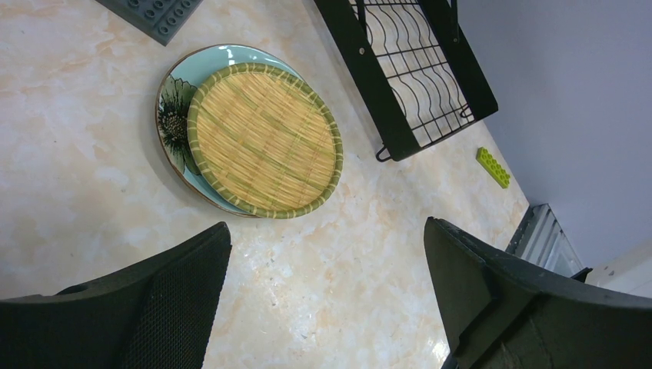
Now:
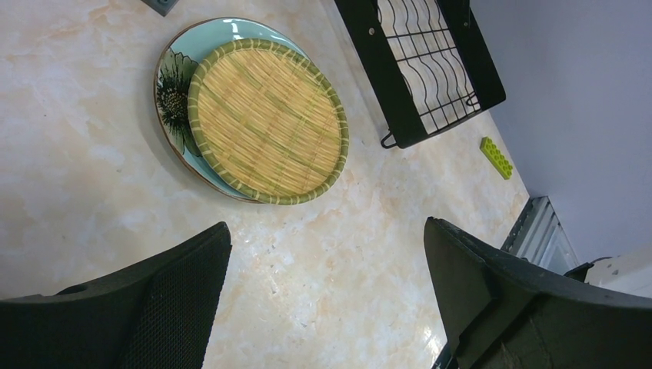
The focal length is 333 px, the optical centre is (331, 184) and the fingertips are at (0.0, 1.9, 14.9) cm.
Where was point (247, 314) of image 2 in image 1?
[247, 326]
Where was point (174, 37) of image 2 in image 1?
[174, 64]
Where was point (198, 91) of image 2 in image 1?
[197, 113]
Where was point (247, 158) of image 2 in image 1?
[245, 175]
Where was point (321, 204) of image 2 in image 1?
[318, 217]
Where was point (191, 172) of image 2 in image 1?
[191, 190]
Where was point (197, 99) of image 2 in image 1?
[196, 121]
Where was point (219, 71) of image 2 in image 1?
[216, 94]
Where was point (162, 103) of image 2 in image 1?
[163, 126]
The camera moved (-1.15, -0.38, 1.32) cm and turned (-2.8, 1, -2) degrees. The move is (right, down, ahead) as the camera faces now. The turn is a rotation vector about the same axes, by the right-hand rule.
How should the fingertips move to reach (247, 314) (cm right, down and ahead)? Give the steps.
Same point in image 1: (247, 326)
Lens distortion: small
Without the rotation = (247, 326) rotated by (2.8, -1, 2) degrees = (238, 305)
Disparity in x = 238 − 247 = -9 px, too small to triangulate
Estimated depth ≈ 31.4 cm
Right of the camera = (x − centre x) × depth / focal length = (247 − 331) × 31.4 / 333 = -7.9 cm
Down from the camera = (y − centre y) × depth / focal length = (314 − 184) × 31.4 / 333 = 12.3 cm
From the fingertips = (right, down, depth) − fingertips = (-7.9, 12.3, 31.4) − (0.0, 1.9, 14.9) = (-7.9, 10.4, 16.5) cm
Between the fingers? no
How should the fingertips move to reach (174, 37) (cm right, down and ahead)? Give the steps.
Same point in image 1: (174, 64)
Lens distortion: small
Without the rotation = (174, 64) rotated by (2.8, -1, 2) degrees = (168, 38)
Disparity in x = 168 − 174 = -6 px, too small to triangulate
Estimated depth ≈ 30.3 cm
Right of the camera ≈ -14.5 cm
Down from the camera ≈ -13.5 cm
From the fingertips = (right, down, depth) − fingertips = (-14.5, -13.5, 30.3) − (0.0, 1.9, 14.9) = (-14.5, -15.4, 15.4) cm
Between the fingers? no
